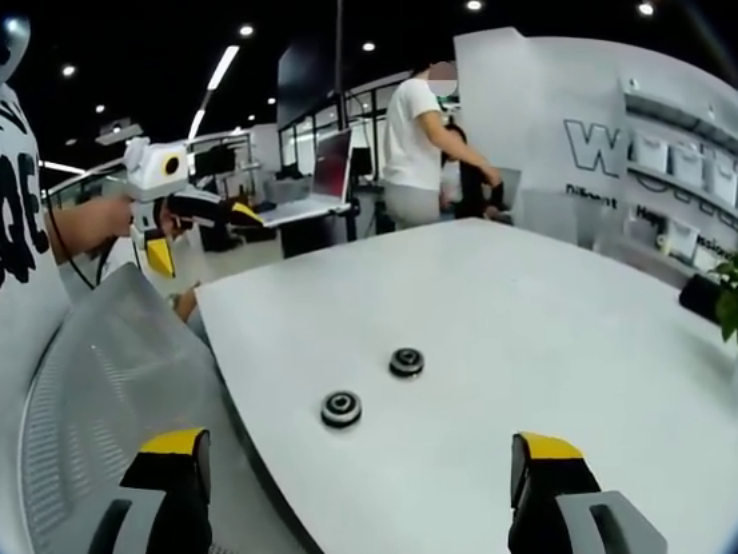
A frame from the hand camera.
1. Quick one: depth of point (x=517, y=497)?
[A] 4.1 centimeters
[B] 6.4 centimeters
[B] 6.4 centimeters
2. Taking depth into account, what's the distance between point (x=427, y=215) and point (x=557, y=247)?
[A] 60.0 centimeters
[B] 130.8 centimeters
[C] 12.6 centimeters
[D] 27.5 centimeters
[A] 60.0 centimeters
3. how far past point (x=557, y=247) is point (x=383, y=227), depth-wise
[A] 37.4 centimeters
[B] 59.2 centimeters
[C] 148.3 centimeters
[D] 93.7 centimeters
[C] 148.3 centimeters
